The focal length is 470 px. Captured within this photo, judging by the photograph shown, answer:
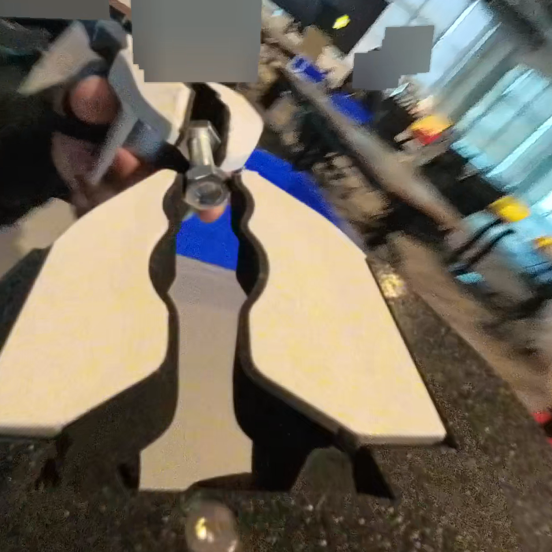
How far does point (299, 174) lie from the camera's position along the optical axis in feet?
2.680

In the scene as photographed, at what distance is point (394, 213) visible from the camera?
9.668 ft

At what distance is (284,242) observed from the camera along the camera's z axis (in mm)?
97

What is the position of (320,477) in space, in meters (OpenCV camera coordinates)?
(0.005, 0.024, 0.062)

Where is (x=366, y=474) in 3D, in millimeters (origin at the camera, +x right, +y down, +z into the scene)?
(11, 25, 68)

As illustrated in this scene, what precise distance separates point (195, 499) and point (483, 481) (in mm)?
35

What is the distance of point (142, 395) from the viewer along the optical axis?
0.071 m

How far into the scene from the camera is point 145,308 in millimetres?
79

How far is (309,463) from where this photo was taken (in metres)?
0.063

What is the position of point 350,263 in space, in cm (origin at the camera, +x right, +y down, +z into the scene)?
(1.4, -0.3, 9.4)

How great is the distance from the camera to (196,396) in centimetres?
44.4

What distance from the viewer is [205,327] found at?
1.708 feet

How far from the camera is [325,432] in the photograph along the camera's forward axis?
0.069 metres
